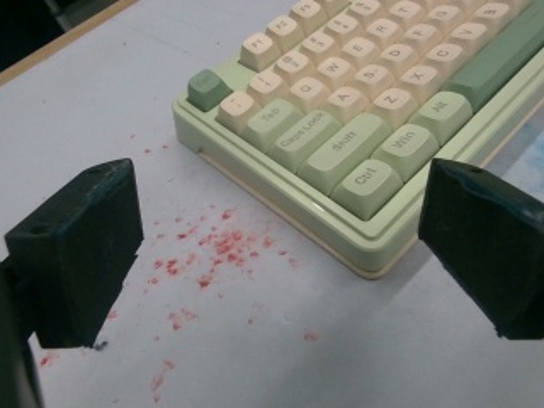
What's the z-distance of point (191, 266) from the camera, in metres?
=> Looks like 0.169 m.
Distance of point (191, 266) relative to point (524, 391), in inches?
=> I'd say 5.1 in.
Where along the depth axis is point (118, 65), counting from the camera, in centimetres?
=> Roughly 31.4 cm.
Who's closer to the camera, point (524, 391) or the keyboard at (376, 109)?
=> Closer: point (524, 391)
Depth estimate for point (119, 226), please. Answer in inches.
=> Its depth is about 3.5 in.
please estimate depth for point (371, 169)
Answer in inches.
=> About 5.6 in from the camera.
